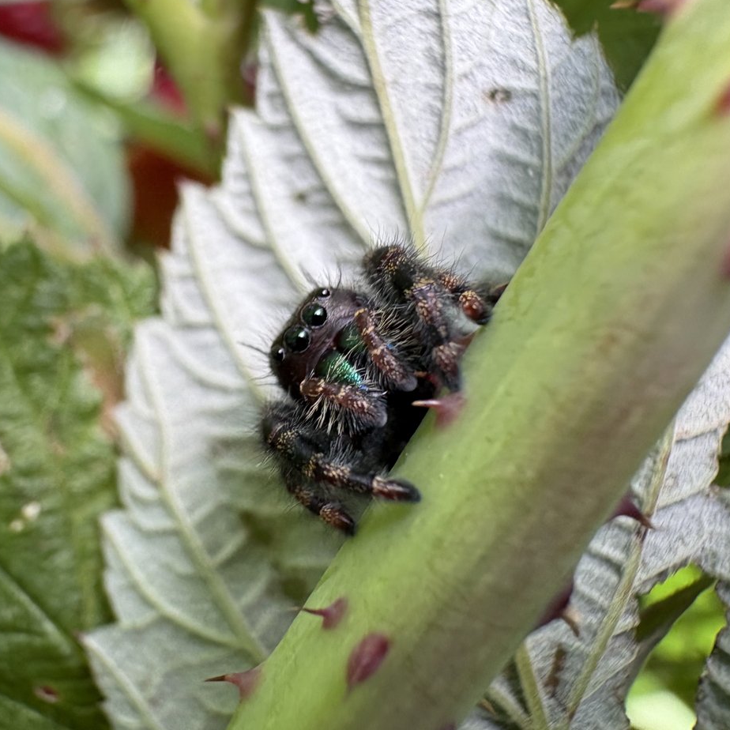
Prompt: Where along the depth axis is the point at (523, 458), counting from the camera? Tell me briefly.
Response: Roughly 0.043 meters from the viewpoint.

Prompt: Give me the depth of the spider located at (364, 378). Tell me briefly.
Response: Roughly 0.050 meters.

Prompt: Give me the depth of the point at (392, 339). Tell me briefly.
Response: 0.050 meters from the camera.

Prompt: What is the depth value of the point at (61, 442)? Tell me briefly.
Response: 0.060 meters or so.

